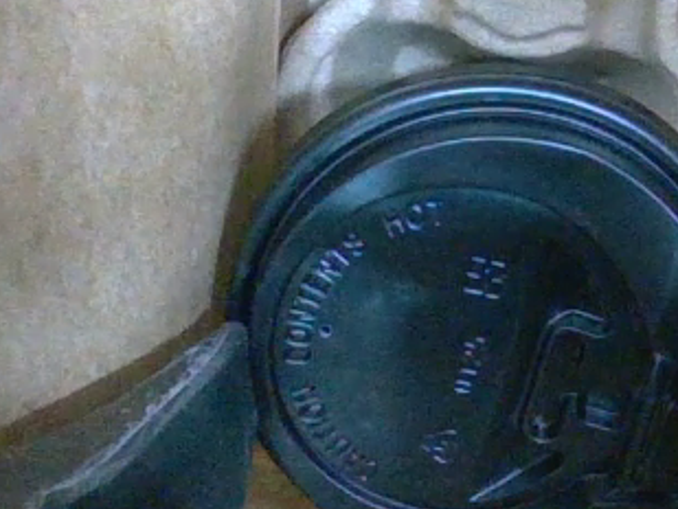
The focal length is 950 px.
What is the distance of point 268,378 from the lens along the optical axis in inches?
5.93

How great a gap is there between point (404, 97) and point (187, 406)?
0.053 meters

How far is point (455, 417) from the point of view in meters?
0.147

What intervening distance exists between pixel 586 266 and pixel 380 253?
31 mm

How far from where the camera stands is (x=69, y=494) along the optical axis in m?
0.088

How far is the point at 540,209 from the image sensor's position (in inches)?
5.38

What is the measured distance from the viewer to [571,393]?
14.3cm

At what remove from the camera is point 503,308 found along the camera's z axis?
0.141 m

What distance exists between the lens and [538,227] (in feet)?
0.450

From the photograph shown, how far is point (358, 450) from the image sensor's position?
0.152m

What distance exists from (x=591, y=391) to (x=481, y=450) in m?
0.020

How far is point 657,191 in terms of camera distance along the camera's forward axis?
13.3 cm

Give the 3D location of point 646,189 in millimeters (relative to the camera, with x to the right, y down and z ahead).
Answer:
(45, -9, 133)

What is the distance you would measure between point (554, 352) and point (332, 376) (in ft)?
0.112

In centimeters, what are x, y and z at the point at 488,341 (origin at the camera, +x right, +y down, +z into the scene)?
(2.3, 1.3, 14.3)

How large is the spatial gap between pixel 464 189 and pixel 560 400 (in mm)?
36

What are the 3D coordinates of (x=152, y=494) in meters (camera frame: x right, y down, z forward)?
(-0.019, 0.025, 0.104)
